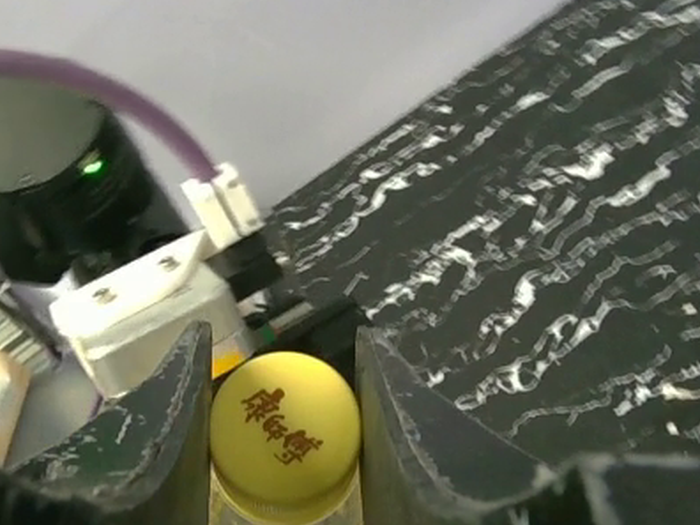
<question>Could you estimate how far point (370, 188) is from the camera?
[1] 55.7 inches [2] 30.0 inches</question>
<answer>2</answer>
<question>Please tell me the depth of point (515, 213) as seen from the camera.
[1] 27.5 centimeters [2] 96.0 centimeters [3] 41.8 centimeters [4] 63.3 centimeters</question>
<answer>4</answer>
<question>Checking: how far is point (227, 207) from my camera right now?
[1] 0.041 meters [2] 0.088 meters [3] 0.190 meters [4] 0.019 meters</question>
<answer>3</answer>
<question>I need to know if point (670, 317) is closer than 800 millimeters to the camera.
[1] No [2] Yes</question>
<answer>2</answer>
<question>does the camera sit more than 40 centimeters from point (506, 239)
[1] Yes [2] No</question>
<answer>1</answer>
